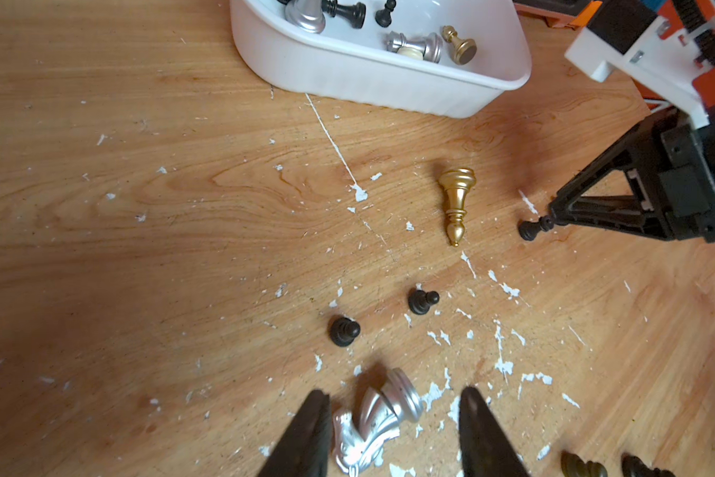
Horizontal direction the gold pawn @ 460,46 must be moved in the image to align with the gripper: left.
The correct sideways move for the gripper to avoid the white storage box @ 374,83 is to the right.
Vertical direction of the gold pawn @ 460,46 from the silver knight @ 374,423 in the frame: up
